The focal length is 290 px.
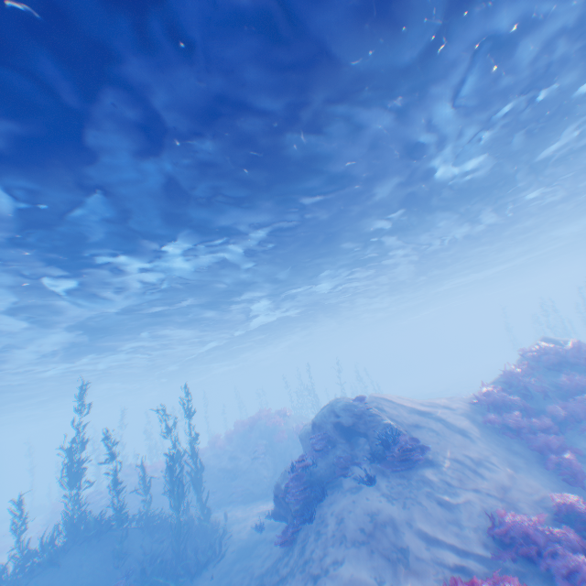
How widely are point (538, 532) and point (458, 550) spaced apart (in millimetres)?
1897

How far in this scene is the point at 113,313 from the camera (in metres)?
17.5

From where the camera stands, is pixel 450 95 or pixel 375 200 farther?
pixel 375 200

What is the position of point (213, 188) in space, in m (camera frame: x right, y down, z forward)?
(-2.68, -3.55, 9.91)

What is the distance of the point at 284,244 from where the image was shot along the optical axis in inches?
596

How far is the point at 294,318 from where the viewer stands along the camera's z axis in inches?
1270

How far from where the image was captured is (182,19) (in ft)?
18.1

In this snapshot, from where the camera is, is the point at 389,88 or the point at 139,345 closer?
the point at 389,88

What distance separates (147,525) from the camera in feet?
42.9

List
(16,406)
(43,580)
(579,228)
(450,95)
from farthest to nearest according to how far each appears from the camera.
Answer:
(16,406) → (579,228) → (43,580) → (450,95)

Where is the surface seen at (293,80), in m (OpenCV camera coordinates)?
(0.01, -5.21, 7.17)

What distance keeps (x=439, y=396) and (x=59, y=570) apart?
119 feet

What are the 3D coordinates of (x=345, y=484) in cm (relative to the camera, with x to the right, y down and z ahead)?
(181, 659, 1006)

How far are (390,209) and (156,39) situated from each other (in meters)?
11.8

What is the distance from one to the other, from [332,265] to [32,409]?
48.7 meters

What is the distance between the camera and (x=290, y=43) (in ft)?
21.0

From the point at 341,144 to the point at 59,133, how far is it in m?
7.67

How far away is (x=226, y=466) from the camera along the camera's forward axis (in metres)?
21.2

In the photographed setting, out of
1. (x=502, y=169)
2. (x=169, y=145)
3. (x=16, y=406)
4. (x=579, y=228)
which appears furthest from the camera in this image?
(x=16, y=406)

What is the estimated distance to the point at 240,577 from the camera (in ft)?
33.2

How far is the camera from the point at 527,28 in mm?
7594

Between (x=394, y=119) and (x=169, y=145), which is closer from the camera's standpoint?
(x=169, y=145)

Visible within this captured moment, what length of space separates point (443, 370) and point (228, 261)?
67.5 metres
